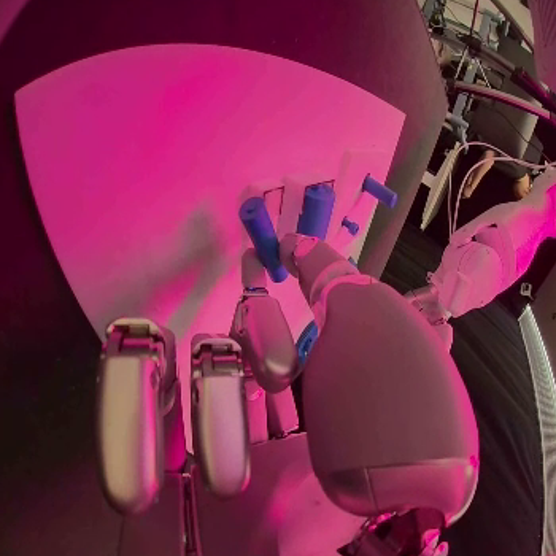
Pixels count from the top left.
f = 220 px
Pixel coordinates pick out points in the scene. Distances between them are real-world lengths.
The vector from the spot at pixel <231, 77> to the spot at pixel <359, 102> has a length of 14.1 cm.
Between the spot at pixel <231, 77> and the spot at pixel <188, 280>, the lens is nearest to the spot at pixel <231, 77>.
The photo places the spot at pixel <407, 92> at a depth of 23.8 cm.
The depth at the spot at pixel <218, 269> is 15.1 cm.
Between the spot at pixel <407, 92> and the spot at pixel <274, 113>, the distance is 25.6 cm.
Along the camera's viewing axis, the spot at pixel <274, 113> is 12.4 cm out.
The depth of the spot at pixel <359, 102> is 17.7 cm.
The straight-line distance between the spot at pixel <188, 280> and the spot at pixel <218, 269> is 2.4 cm.
